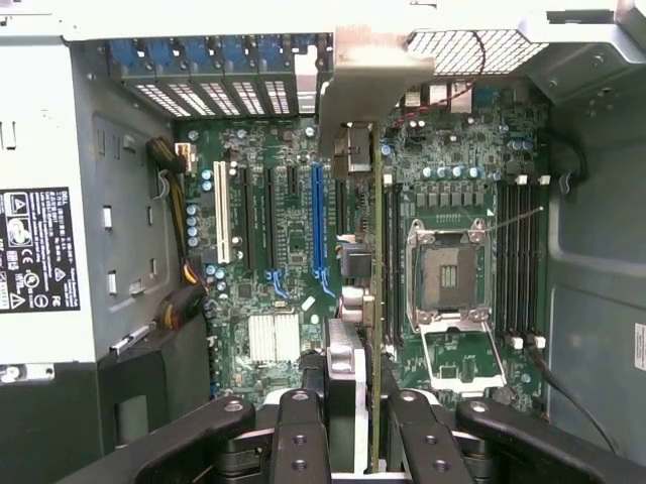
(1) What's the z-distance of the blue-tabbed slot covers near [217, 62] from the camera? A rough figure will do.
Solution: 232 mm
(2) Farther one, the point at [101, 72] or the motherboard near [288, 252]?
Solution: the motherboard near [288, 252]
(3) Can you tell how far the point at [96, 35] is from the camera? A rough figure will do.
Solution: 194 mm
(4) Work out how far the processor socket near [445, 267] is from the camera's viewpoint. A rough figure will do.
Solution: 358 mm
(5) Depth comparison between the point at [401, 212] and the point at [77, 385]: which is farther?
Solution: the point at [401, 212]
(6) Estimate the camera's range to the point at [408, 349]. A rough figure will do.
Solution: 363 mm
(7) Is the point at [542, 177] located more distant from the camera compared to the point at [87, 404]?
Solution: yes
